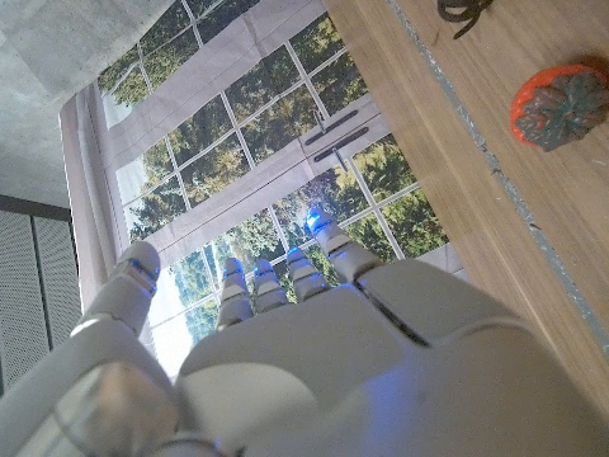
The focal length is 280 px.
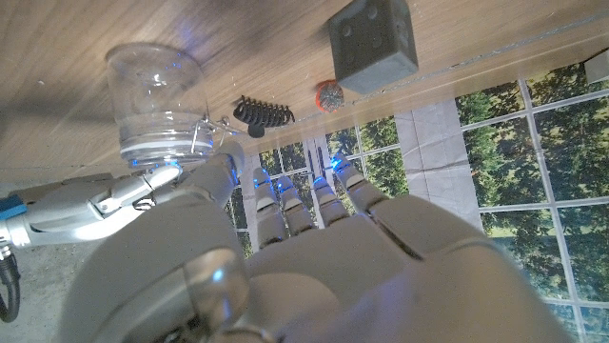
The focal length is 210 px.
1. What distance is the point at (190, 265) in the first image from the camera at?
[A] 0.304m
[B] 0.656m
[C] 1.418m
[B] 0.656m
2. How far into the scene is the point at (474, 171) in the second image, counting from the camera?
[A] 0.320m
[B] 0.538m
[B] 0.538m
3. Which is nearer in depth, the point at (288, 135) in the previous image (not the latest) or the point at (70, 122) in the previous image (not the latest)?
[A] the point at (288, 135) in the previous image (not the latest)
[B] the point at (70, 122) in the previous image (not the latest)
[A] the point at (288, 135) in the previous image (not the latest)
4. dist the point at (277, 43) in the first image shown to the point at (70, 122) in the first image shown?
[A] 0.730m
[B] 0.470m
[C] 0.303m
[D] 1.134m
[A] 0.730m
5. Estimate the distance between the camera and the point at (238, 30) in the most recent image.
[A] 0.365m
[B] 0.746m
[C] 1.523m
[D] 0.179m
[D] 0.179m
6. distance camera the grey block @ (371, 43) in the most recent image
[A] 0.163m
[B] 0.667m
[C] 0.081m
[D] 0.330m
[A] 0.163m
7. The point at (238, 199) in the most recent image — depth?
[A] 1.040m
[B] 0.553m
[A] 1.040m
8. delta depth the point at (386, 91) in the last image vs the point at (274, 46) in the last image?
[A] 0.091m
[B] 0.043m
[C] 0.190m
[C] 0.190m
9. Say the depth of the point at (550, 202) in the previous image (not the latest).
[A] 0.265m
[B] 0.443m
[A] 0.265m
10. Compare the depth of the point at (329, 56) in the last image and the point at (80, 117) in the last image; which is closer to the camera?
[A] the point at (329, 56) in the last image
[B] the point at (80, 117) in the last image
[A] the point at (329, 56) in the last image
